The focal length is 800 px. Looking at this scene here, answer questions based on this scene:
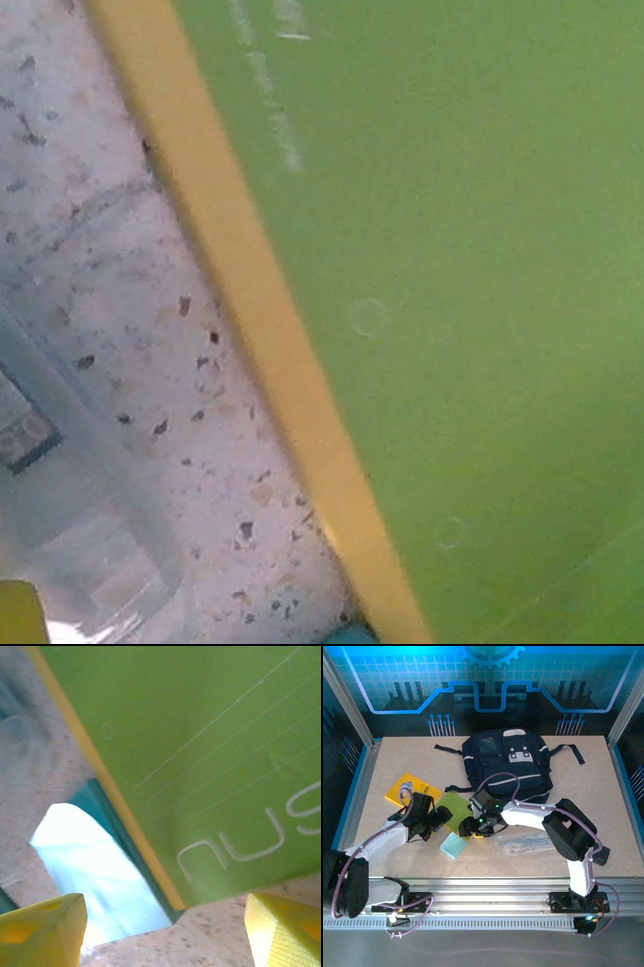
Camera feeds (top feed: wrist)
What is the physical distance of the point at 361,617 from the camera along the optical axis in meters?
0.154

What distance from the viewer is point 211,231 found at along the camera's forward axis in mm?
126

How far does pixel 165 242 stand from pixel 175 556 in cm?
5.3

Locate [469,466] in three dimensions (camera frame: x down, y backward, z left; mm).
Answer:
(29, -157, -30)

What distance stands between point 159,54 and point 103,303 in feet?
0.122

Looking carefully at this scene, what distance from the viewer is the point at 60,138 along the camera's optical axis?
0.376ft

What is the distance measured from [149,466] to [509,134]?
0.283ft

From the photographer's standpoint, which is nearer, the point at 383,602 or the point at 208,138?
the point at 208,138

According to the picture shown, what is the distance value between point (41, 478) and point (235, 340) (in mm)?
36

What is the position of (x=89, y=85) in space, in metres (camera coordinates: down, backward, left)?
(-0.033, -0.115, 0.032)

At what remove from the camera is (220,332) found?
0.427 ft

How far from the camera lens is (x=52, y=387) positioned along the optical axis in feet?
0.383

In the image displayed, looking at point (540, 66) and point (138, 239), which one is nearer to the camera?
point (138, 239)

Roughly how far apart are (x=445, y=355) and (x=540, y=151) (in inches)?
1.68

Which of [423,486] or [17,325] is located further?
[423,486]

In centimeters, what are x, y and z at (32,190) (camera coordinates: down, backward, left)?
(-1.8, -11.3, 4.0)

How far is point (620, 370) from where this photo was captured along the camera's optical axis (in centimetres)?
17.0

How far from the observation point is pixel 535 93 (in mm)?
147

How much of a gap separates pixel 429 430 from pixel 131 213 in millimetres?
68

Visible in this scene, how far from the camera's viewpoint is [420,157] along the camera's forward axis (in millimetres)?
139

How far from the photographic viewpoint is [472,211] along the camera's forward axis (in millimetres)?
146
